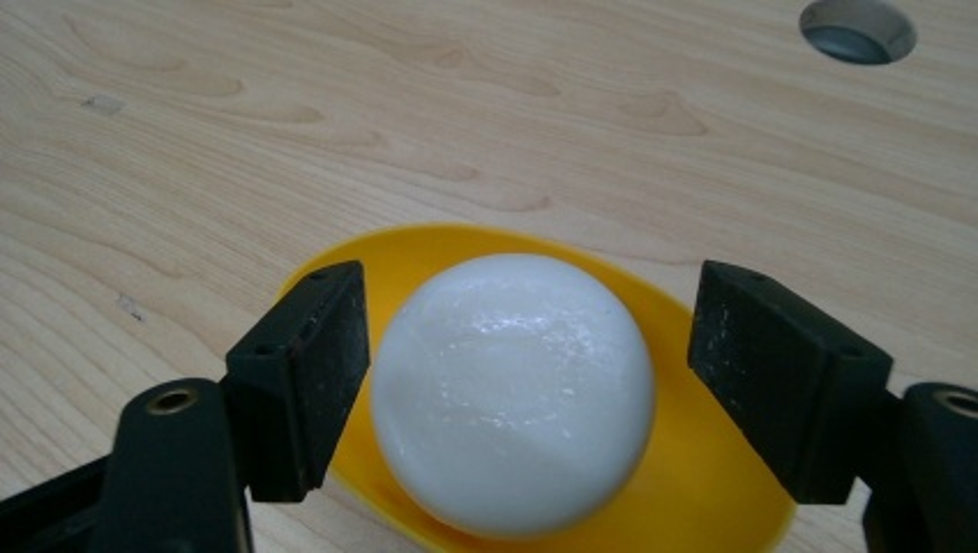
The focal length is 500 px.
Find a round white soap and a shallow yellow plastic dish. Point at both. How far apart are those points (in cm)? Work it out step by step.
Round white soap: pixel (515, 388), depth ≈ 10.8 cm
Shallow yellow plastic dish: pixel (702, 501), depth ≈ 11.2 cm
Gap across the image ≈ 5.0 cm
Depth gap = 11.2 - 10.8 = 0.4 cm
Total distance = √(gap across the image² + depth gap²) = √(5.0² + 0.4²) = 5.0 cm
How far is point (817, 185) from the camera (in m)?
0.200
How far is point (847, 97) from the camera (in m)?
0.219
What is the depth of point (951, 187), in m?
0.195
